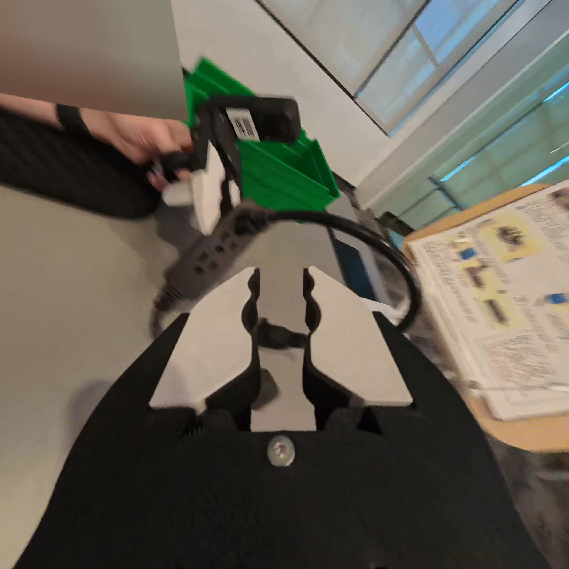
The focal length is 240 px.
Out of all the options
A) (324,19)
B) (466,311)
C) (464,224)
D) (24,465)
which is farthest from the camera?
(324,19)

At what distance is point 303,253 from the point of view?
48.6cm

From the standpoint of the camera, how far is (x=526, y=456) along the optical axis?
266.5 cm

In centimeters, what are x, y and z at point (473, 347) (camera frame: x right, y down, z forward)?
(26.5, 8.8, 33.4)

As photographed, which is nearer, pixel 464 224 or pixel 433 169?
pixel 464 224

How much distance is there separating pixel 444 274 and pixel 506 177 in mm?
4874

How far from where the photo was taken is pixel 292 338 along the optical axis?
1.075ft

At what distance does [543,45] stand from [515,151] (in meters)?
1.600

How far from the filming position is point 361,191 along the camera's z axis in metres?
3.434

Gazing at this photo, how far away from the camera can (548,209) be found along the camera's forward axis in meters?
0.349

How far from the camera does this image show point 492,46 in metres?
2.355

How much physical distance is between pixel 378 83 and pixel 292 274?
3.128 m

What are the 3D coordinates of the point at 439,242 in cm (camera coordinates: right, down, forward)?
(26.7, -7.2, 41.2)

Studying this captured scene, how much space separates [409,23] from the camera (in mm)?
2169

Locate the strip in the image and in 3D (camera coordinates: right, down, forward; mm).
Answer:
(212,258), at (-66, -24, 221)

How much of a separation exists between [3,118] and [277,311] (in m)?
0.361

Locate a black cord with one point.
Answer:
(397, 261)

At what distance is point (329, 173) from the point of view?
506mm

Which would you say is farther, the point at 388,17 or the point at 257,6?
the point at 388,17

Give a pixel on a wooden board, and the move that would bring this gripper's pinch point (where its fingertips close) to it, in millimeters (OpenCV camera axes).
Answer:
(522, 437), offset (282, 188, 137)
